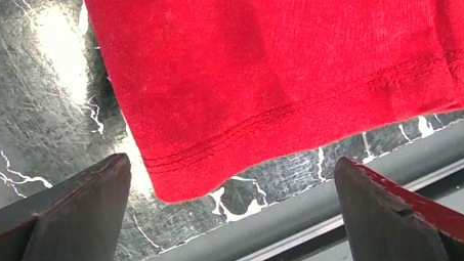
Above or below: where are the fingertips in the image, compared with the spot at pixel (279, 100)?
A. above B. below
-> B
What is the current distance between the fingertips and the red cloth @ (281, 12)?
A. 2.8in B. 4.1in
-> A
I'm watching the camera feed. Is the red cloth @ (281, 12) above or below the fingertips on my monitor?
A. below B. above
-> B
